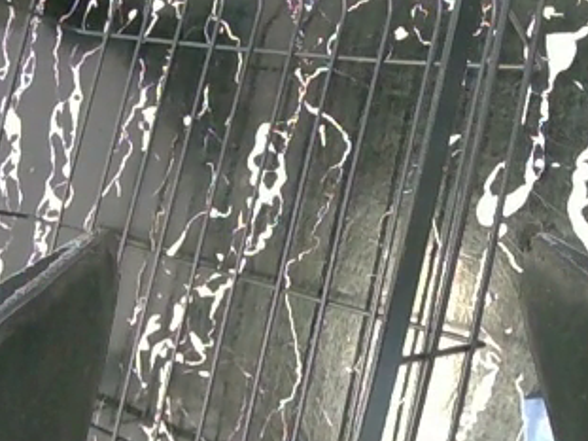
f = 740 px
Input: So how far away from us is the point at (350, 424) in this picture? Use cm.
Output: Roughly 35.4 centimeters.
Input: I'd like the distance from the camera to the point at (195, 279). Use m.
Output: The point at (195, 279) sits about 0.412 meters away.
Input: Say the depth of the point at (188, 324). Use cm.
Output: Close to 41.1 centimeters.
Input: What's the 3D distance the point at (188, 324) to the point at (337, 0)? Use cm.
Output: Estimated: 19.2 centimeters.
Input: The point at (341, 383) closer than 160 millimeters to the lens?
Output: nope
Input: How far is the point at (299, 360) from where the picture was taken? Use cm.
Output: Estimated at 37.3 centimeters.
